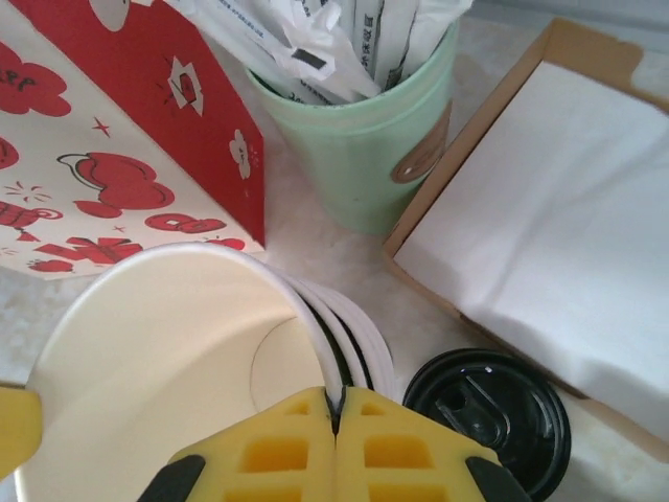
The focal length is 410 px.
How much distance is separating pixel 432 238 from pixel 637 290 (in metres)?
0.130

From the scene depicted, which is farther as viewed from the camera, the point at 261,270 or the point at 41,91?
the point at 41,91

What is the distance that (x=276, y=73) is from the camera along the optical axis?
0.191m

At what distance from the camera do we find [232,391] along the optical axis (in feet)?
0.559

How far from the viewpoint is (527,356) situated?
0.255 metres

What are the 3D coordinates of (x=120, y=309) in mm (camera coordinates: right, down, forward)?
(-60, 15, 115)

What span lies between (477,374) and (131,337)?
0.654ft

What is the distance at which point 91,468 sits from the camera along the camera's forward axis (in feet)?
0.385

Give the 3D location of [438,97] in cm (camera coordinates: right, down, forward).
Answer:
(5.2, -7.9, 20.4)

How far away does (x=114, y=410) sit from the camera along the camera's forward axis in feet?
0.413

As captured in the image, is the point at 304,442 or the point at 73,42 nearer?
the point at 304,442

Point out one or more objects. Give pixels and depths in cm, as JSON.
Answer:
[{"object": "takeout coffee", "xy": [486, 414], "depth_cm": 25.2}]

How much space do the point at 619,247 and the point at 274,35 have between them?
0.805 feet

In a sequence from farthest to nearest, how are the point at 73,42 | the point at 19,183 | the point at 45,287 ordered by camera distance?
the point at 45,287 > the point at 19,183 > the point at 73,42

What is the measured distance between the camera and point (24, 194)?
22.2 cm

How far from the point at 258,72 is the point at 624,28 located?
0.329 m

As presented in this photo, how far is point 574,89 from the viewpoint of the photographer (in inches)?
11.94

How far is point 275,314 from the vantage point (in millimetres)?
161
